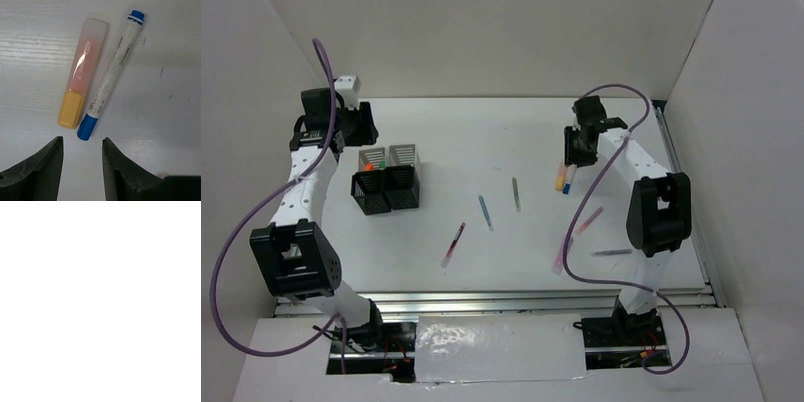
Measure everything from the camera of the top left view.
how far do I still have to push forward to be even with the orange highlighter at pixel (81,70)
9 centimetres
